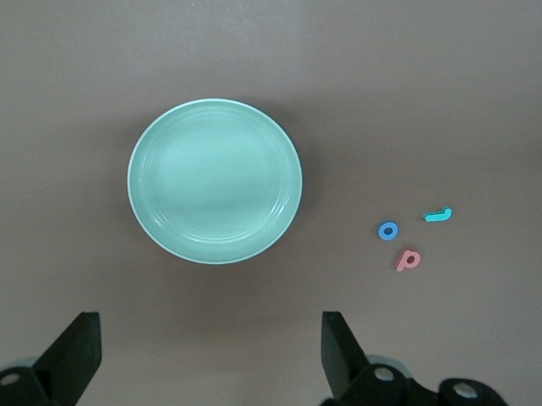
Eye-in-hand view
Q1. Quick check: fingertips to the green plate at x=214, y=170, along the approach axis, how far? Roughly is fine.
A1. around 28 cm

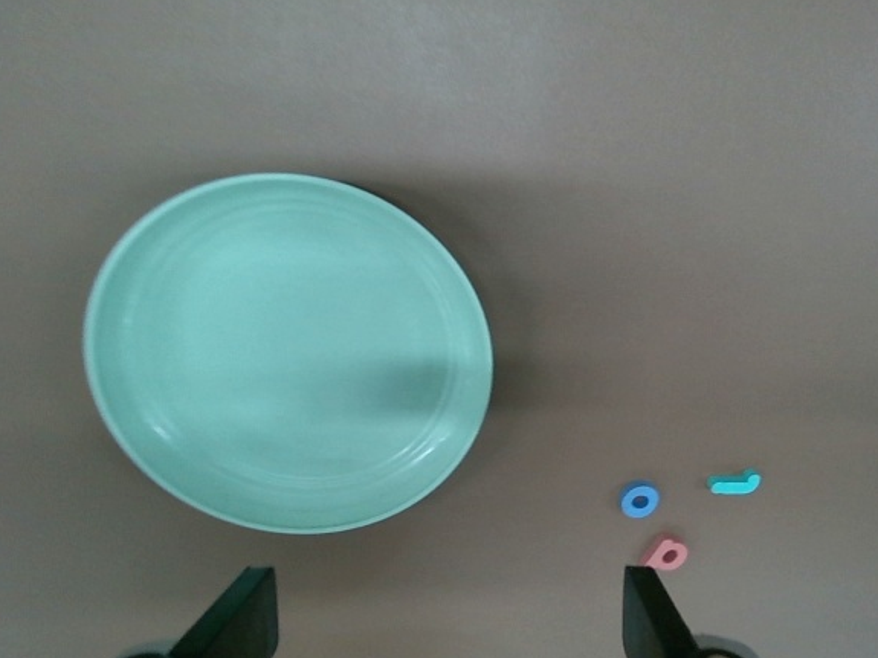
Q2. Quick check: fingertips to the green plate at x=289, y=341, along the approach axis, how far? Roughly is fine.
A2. around 16 cm

